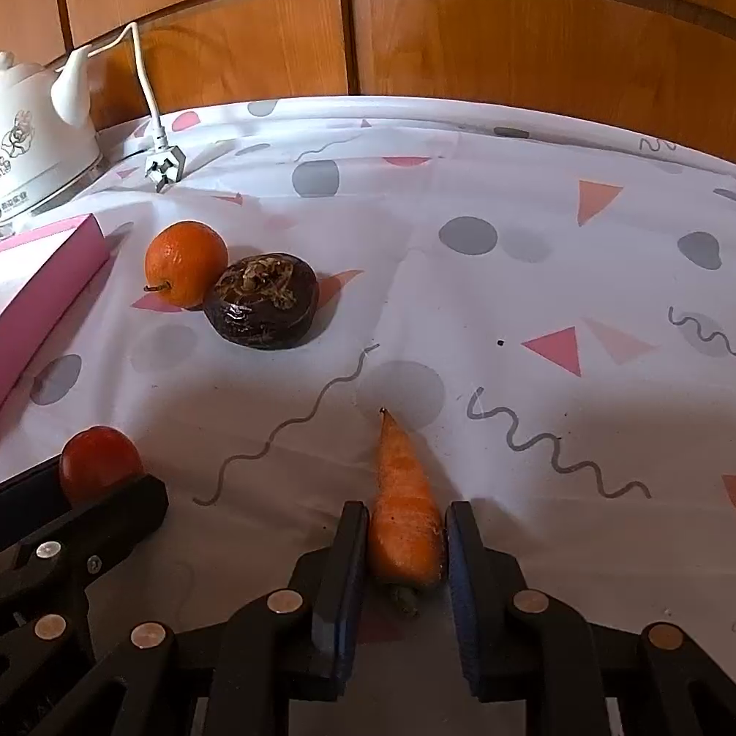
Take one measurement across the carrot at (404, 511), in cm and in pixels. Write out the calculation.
Actual size ≈ 1.7 cm
Opposite edges: (374, 510), (439, 514)
Size in pixels = √((439 − 374)² + (514 − 510)²) = 65 px
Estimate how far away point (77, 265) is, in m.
0.189
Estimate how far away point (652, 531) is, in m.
0.118
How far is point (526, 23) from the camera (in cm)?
25.9
